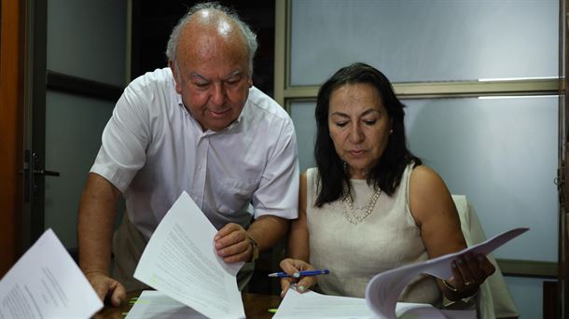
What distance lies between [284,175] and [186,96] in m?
0.36

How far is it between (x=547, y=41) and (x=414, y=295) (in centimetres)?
173

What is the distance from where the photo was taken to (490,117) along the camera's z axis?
8.68ft

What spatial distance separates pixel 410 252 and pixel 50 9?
237 centimetres

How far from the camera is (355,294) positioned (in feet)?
4.54

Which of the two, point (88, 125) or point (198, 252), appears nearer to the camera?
point (198, 252)

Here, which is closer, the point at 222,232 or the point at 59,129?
the point at 222,232

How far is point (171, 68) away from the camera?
1.54m

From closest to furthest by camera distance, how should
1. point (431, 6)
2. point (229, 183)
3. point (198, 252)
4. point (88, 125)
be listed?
point (198, 252)
point (229, 183)
point (431, 6)
point (88, 125)

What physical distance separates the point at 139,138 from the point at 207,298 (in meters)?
0.68

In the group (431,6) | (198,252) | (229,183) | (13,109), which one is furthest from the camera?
(431,6)

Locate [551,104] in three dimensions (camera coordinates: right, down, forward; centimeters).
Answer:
(124, -25, 254)

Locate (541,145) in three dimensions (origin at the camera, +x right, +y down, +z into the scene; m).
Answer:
(1.20, -0.07, 2.56)

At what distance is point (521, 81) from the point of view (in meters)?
2.57

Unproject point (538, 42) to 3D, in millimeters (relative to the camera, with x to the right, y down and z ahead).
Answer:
(1185, -546, 2547)

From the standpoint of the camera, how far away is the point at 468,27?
267cm

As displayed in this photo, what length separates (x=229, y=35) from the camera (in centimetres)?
140

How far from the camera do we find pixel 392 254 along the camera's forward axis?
4.57ft

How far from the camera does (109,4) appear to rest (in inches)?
134

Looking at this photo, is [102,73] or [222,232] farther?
[102,73]

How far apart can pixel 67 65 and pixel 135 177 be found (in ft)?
5.57

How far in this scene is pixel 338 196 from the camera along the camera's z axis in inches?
59.1

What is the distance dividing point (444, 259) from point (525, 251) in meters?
2.00
